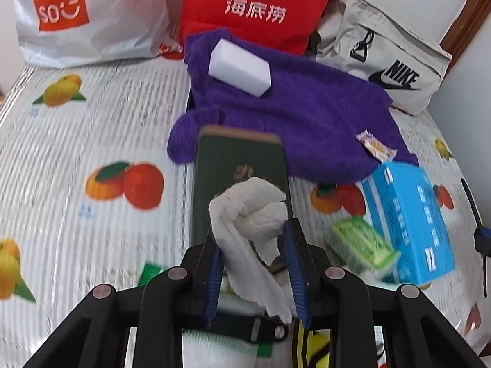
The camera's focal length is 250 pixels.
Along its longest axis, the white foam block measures 89 mm.
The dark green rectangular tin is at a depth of 201 mm.
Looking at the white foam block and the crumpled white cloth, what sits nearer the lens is the crumpled white cloth.
